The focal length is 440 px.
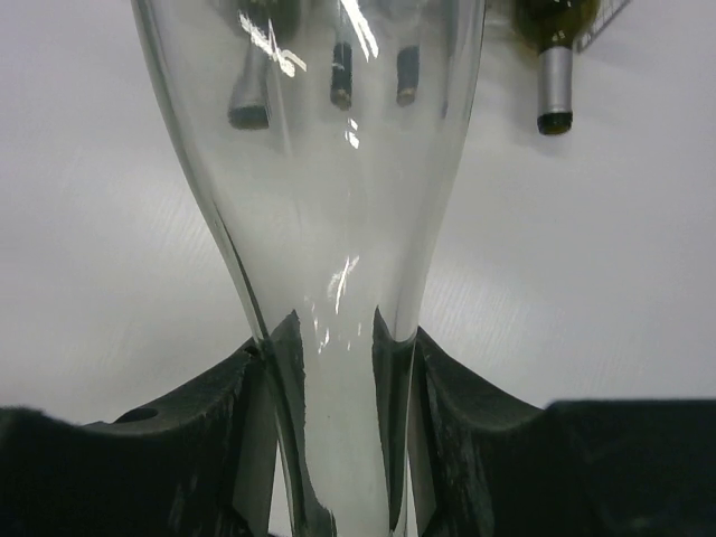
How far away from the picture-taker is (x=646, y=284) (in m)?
0.411

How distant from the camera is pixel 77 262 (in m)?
0.391

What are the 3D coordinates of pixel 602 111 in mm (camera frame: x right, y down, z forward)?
(238, -157, 428)

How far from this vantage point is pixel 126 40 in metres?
0.415

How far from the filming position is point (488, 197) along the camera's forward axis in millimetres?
414

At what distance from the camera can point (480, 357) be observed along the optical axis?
0.397 metres

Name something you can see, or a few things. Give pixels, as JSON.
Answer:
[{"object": "glass", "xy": [337, 370]}]

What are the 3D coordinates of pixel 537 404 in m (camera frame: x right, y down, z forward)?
(0.159, 0.121, 0.394)

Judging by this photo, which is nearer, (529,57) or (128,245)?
(128,245)

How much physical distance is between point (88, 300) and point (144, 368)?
8.0 centimetres

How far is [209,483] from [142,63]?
45.7 centimetres

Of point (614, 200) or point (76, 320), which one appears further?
point (614, 200)

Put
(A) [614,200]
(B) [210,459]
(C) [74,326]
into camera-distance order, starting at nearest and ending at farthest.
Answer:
(B) [210,459], (C) [74,326], (A) [614,200]

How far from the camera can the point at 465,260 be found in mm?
406

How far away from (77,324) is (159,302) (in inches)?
2.91

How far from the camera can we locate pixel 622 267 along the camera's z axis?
41.2 cm

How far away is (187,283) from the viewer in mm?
393

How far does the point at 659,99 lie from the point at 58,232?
589 mm
